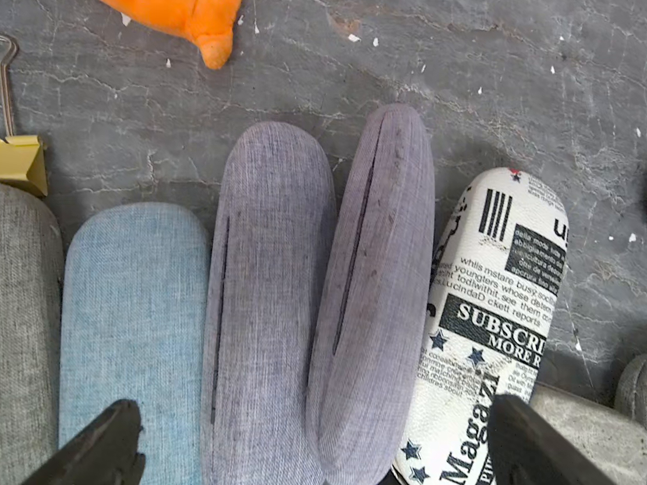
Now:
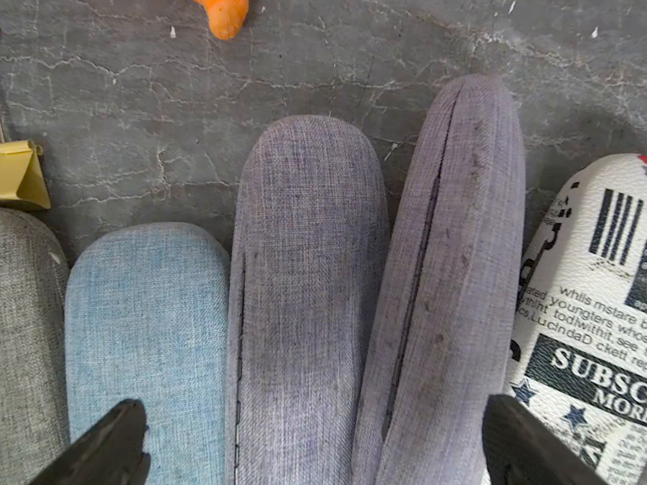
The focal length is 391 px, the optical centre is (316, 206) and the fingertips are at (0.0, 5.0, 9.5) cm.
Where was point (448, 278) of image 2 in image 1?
[379, 232]
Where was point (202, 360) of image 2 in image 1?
[186, 310]
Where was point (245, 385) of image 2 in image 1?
[225, 318]
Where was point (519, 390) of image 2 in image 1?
[435, 338]
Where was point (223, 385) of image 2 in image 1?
[202, 330]
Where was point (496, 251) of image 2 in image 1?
[413, 218]
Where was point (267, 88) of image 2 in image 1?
[242, 110]
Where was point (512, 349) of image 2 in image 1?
[429, 306]
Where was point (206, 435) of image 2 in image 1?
[185, 375]
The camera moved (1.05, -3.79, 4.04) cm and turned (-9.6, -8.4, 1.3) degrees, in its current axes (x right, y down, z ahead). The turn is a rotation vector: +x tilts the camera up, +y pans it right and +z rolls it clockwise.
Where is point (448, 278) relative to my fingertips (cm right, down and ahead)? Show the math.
Match in image 1: (379, 232)
Lens distortion: small
Corrected for the turn = (379, 232) rotated by (9.6, 8.4, -1.3) degrees = (440, 164)
Shift in y = 164 - 278 = -114 px
Pixels from centre = 164 - 206 = -42 px
Depth = (focal length × move down - pixels from centre × move ahead) / shift = (391 × (-3.79) - (-42) × 4.04) / (-114) = (-1481.89 - (-169.68)) / (-114) = -1312.21 / (-114) = 11.5 cm
Right of the camera = (x - centre x) × depth / focal length = (448 - 316) × 11.5 / 391 = 3.9 cm
Down from the camera = (y - centre y) × depth / focal length = (278 - 206) × 11.5 / 391 = 2.1 cm
Offset = (right, down, depth) - fingertips = (3.9, 2.1, 11.5) - (0.0, 5.0, 9.5) = (3.9, -2.9, 2.0) cm
Is that point where the fingertips would close? no
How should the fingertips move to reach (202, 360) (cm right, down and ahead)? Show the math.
Match in image 1: (186, 310)
Lens distortion: small
Corrected for the turn = (186, 310) rotated by (9.6, 8.4, -1.3) degrees = (252, 242)
Shift in y = 242 - 360 = -118 px
Pixels from centre = 242 - 206 = 36 px
Depth = (focal length × move down - pixels from centre × move ahead) / shift = (391 × (-3.79) - 36 × 4.04) / (-118) = (-1481.89 - 145.44) / (-118) = -1627.33 / (-118) = 13.8 cm
Right of the camera ≈ -4.0 cm
Down from the camera ≈ 5.1 cm
Offset = (right, down, depth) - fingertips = (-4.0, 5.1, 13.8) - (0.0, 5.0, 9.5) = (-4.0, 0.1, 4.3) cm
Is that point where the fingertips would close? no
